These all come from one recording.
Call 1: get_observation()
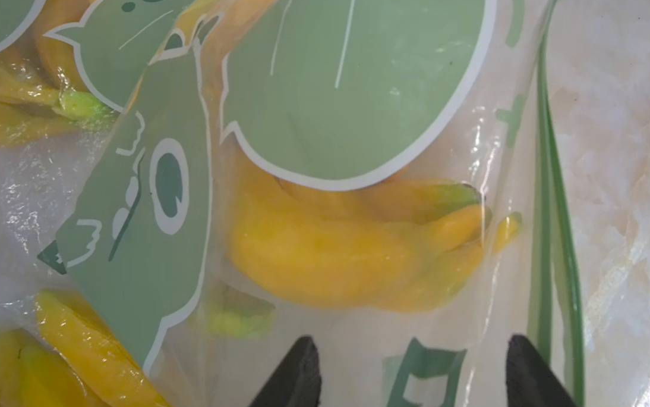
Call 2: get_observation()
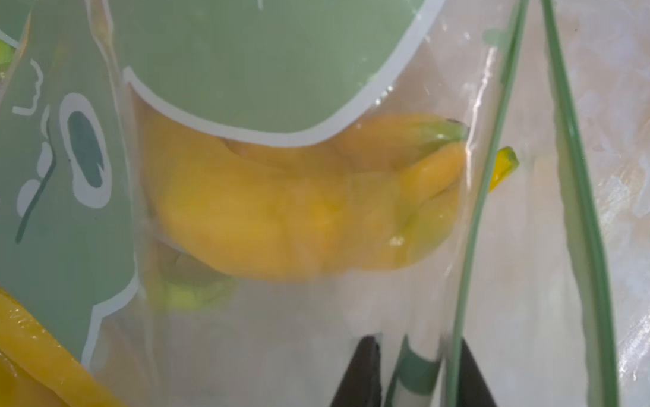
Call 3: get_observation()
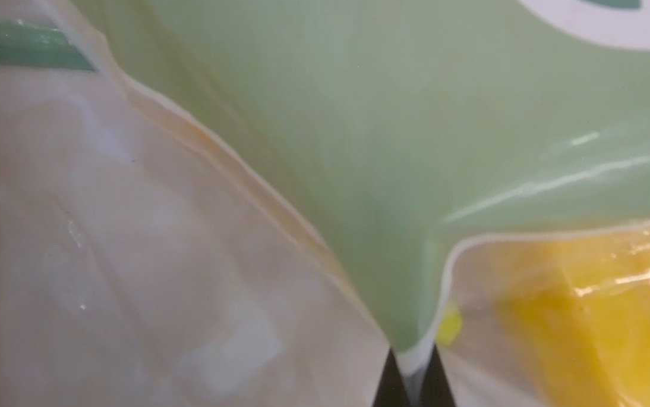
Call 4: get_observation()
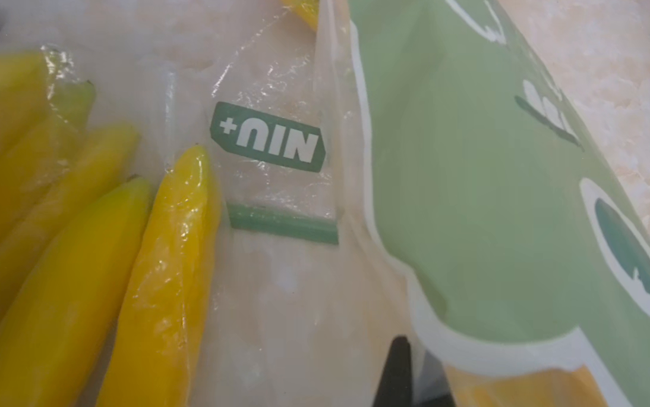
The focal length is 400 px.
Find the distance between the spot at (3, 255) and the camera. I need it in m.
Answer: 0.197 meters.
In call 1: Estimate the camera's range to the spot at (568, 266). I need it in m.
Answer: 0.231 meters.
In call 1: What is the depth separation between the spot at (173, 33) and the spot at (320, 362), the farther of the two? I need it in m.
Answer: 0.045 meters.
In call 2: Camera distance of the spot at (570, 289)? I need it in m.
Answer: 0.204 meters.
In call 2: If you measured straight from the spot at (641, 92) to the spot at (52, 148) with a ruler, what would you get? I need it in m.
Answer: 0.281 meters.
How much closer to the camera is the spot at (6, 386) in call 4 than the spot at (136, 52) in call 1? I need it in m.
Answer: 0.132 meters.
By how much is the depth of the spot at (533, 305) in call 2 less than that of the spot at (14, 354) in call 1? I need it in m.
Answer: 0.100 meters.
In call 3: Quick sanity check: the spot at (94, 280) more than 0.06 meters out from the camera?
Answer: Yes.
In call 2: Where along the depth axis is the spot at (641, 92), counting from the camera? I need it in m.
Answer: 0.181 meters.
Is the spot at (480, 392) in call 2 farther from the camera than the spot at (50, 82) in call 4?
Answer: No.
